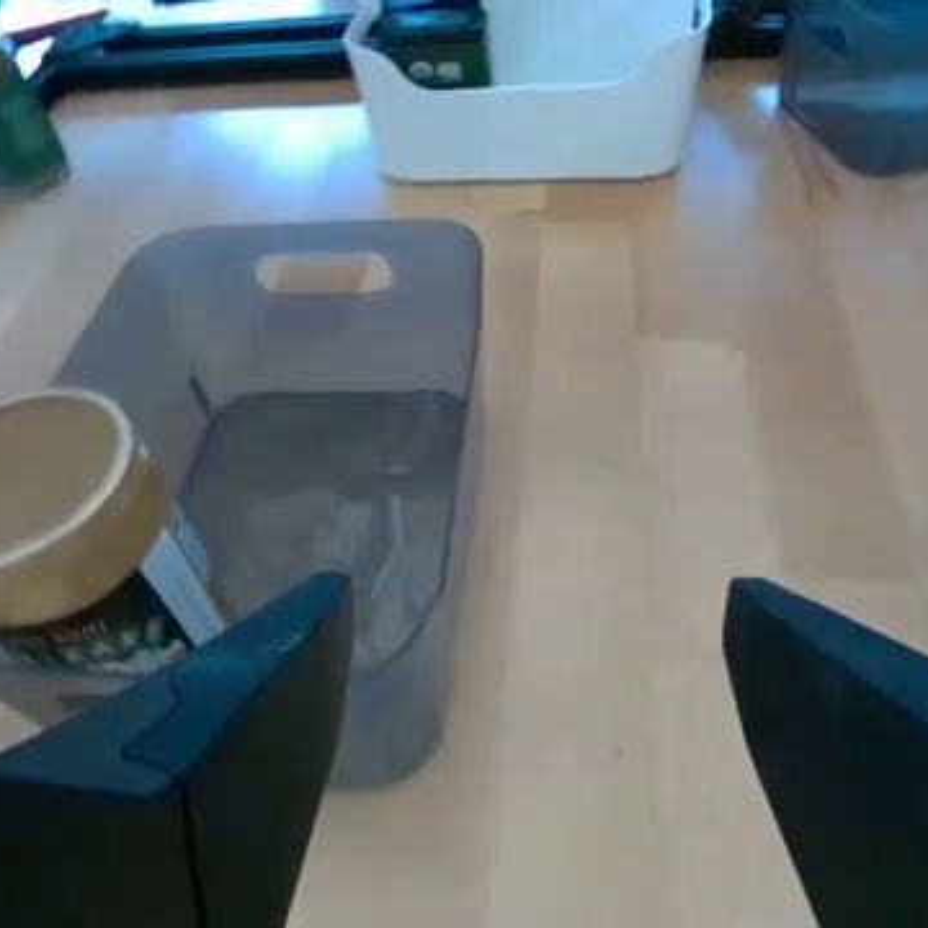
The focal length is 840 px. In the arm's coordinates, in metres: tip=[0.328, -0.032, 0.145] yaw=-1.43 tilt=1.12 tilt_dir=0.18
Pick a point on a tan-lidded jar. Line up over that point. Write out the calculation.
Tan-lidded jar: pixel (37, 527)
Going straight down, the gripper lands: below the picture
Gap right in the picture ~ -0.117 m
Gap up in the picture ~ 0.067 m
Picture right, in the arm's axes = (cos(yaw), sin(yaw)) = (cos(-1.43), sin(-1.43)) = (0.140, -0.990)
Picture up, in the arm's axes = (-sin(yaw), cos(yaw)) = (0.990, 0.140)
Move = gap right * picture right + gap up * picture up = -0.117 * (0.140, -0.990) + 0.067 * (0.990, 0.140) = (0.050, 0.125) m
Goal = tip + move = (0.328, -0.032) + (0.050, 0.125) = (0.378, 0.093) m
Length of the move = sqrt(0.050**2 + 0.125**2) = 0.135 m
Lined up before the move (within 0.02 m)? 0.135 >= 0.02, so no
